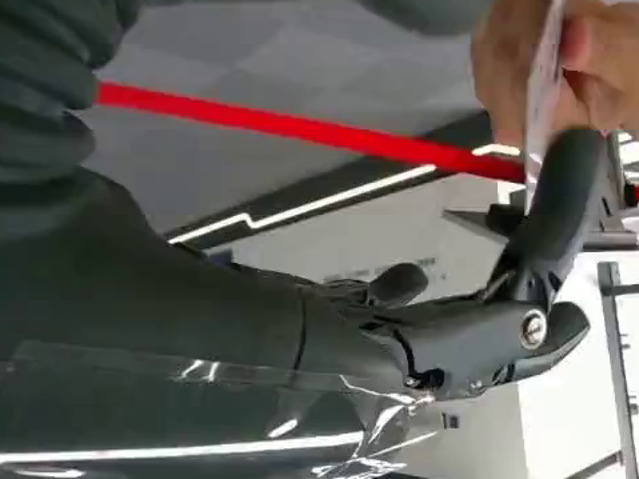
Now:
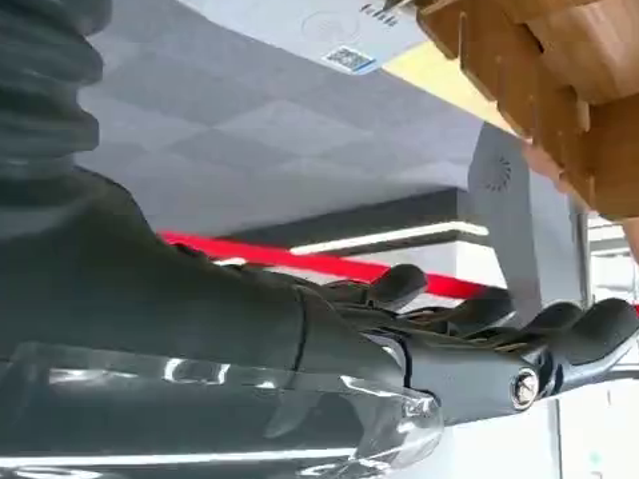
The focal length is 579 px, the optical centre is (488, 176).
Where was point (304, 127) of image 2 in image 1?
[325, 55]
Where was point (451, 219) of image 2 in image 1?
[487, 143]
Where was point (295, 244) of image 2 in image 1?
[342, 188]
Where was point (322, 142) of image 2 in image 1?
[345, 71]
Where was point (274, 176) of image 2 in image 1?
[308, 117]
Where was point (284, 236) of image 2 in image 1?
[331, 182]
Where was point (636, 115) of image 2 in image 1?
out of view
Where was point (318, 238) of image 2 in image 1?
[362, 179]
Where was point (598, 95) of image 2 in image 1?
out of view
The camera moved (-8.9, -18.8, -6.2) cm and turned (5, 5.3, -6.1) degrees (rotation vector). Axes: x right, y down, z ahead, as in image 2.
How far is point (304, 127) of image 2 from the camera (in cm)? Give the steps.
Match in image 1: (325, 55)
Lens distortion: small
Corrected for the turn = (325, 55) rotated by (-5, -5.3, 6.1) degrees = (280, 84)
Disparity in y = 84 - 127 = -43 px
Pixels from centre = 84 - 176 = -92 px
Depth = (focal length * move down - pixels from centre * move ahead) / disparity = (579 * (-18.8) - (-92) * (-6.2)) / (-43) = (-10885.2 - 570.4) / (-43) = -11455.6 / (-43) = 266.4 cm
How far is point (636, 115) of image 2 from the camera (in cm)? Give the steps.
Match in image 1: out of view, so can't triangulate
Depth ≈ 27.8 cm
